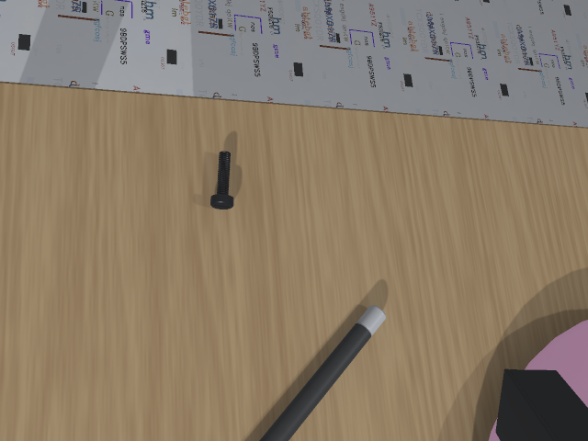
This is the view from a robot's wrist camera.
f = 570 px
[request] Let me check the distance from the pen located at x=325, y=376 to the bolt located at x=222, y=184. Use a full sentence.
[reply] The direct distance between the pen located at x=325, y=376 and the bolt located at x=222, y=184 works out to 0.10 m.
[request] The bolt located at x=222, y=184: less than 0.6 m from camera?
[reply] yes
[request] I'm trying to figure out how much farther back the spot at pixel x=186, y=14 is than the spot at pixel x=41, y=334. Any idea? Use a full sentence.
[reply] Taking the spot at pixel x=41, y=334 as the reference, the spot at pixel x=186, y=14 is farther away by 1.16 m.
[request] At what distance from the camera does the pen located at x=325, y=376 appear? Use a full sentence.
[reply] The distance between the lens and the pen located at x=325, y=376 is 0.27 m.
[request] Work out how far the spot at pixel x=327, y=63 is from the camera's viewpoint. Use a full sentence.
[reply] The spot at pixel x=327, y=63 is at a depth of 1.50 m.
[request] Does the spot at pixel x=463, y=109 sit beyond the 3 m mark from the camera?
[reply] no
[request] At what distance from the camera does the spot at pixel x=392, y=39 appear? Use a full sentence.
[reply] The distance between the lens and the spot at pixel x=392, y=39 is 1.59 m.
